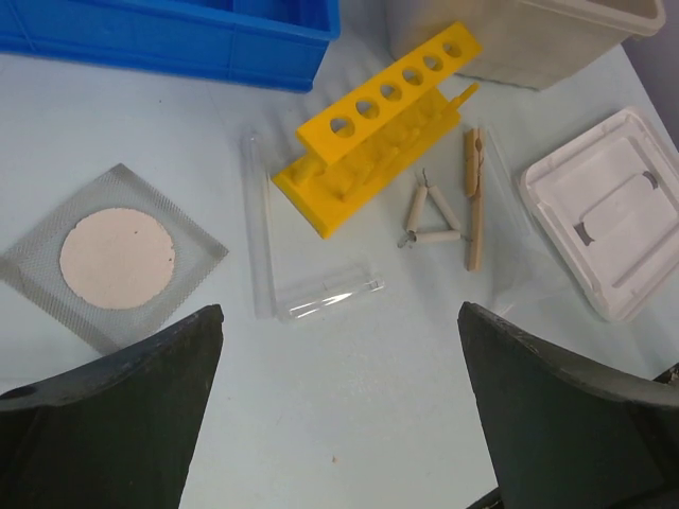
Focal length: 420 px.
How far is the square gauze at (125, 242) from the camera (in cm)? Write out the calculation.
True span: about 12.7 cm
Edge pixels: (56, 317), (167, 197)
Span in pixels = sqrt((167 - 56)^2 + (317 - 197)^2) = 163 px
Distance = focal length * true span / span in pixels = 420 * 12.7 / 163 = 32.7 cm
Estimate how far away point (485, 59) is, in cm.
48.7
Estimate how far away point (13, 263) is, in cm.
31.2
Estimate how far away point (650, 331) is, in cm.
51.6
